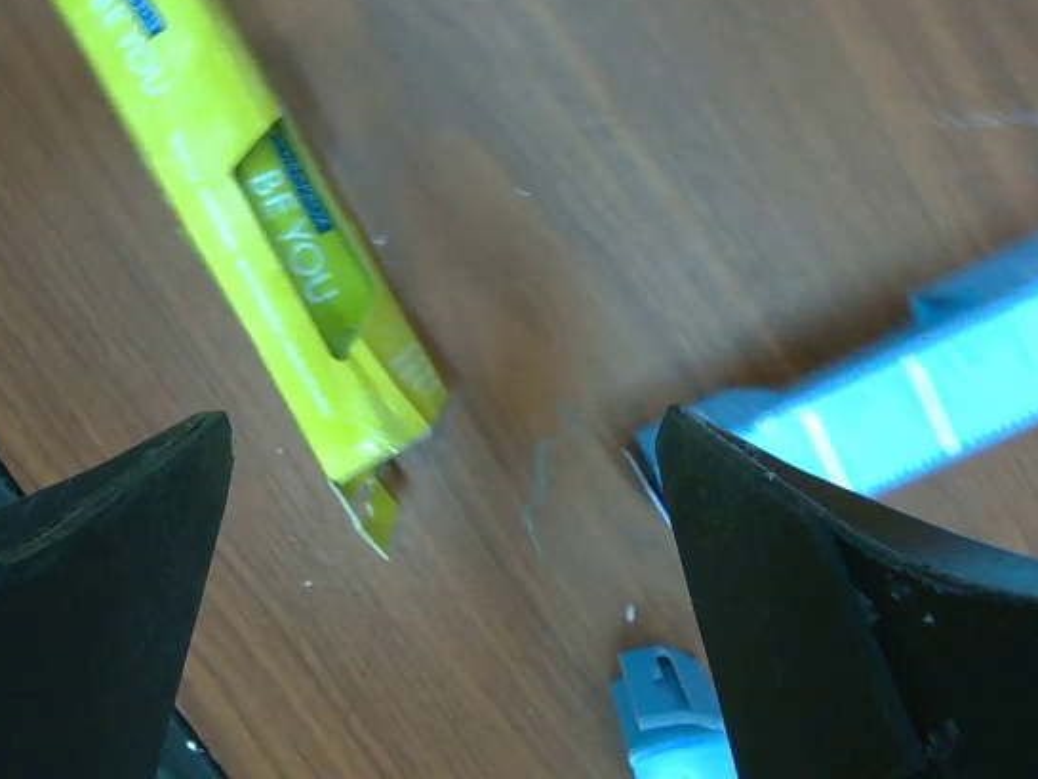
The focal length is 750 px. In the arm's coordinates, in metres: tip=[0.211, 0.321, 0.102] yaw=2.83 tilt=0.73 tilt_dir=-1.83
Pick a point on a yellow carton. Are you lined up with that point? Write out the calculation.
Yellow carton: pixel (225, 151)
Going straight down, the gripper lands at: (458, 346)
Offset right in the picture ≈ -0.061 m
Offset up in the picture ≈ 0.058 m
Picture right, in the arm's axes = (cos(yaw), sin(yaw)) = (cos(2.83), sin(2.83)) = (-0.952, 0.307)
Picture up, in the arm's axes = (-sin(yaw), cos(yaw)) = (-0.307, -0.952)
Move = offset right * picture right + offset up * picture up = -0.061 * (-0.952, 0.307) + 0.058 * (-0.307, -0.952) = (0.040, -0.074) m
Target = tip + move = (0.211, 0.321) + (0.040, -0.074) = (0.251, 0.247) m
Length of the move = sqrt(0.040^2 + (-0.074)^2) = 0.084 m
Lined up (within 0.02 m)? 0.084 >= 0.02, so no
